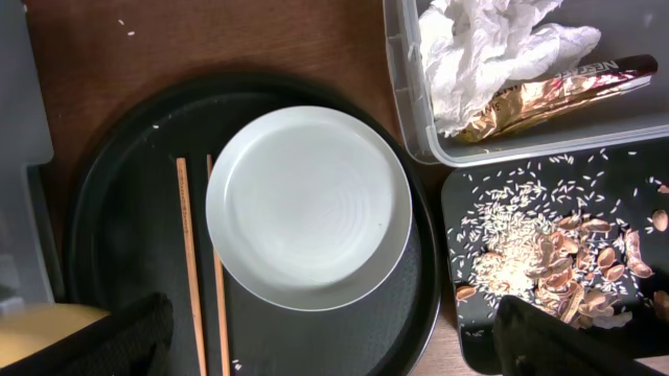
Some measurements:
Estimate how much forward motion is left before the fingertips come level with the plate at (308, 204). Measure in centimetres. 21.8 centimetres
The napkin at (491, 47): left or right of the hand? right
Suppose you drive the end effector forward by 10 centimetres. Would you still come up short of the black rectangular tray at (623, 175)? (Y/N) Y
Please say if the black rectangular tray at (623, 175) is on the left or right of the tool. right
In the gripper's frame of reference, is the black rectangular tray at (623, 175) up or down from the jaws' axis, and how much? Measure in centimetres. 5.1 centimetres down
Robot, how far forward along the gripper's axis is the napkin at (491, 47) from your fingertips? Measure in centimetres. 21.0 centimetres
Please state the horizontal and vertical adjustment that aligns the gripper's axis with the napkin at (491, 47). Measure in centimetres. 12.2 centimetres right, 6.1 centimetres up
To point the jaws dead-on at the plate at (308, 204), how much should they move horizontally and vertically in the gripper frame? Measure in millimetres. 23 millimetres left, 80 millimetres down
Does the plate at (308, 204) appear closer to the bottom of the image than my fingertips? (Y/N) N
